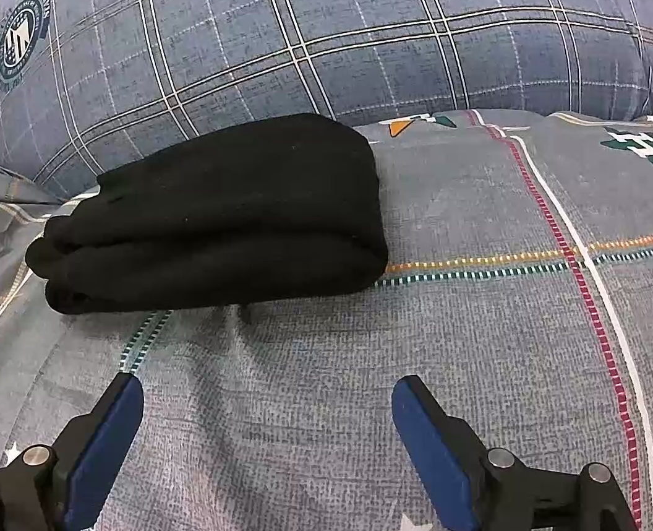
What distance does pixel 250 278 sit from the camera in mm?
160

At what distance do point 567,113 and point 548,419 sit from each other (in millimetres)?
349

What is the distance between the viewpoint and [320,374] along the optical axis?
0.501 ft

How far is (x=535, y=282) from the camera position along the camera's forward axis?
162 mm

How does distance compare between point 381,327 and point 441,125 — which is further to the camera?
point 441,125

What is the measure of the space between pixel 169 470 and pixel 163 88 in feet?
1.340

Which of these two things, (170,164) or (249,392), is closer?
(249,392)

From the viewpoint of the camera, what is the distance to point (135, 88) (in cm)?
38.3

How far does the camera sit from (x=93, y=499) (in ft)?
0.193

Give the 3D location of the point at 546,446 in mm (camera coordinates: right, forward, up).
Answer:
(81, 108, -62)

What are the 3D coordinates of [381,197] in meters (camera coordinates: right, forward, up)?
(0.036, 0.245, 0.044)

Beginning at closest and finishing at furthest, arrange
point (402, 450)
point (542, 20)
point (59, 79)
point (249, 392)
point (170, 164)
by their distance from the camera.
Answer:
1. point (402, 450)
2. point (249, 392)
3. point (170, 164)
4. point (542, 20)
5. point (59, 79)

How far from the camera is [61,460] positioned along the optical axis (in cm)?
5.8

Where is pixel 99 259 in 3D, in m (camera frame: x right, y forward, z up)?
(-0.113, 0.167, 0.003)

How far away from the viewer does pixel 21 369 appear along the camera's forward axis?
0.603 feet

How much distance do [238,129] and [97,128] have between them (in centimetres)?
29.9

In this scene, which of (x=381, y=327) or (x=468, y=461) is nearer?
(x=468, y=461)

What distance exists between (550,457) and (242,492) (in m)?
0.111

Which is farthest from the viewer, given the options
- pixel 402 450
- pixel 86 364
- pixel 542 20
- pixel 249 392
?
pixel 542 20

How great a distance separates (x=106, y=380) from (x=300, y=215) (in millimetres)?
131

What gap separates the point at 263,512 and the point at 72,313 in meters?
0.182

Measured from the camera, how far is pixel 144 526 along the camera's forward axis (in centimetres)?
11.0

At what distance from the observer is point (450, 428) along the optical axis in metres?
0.086
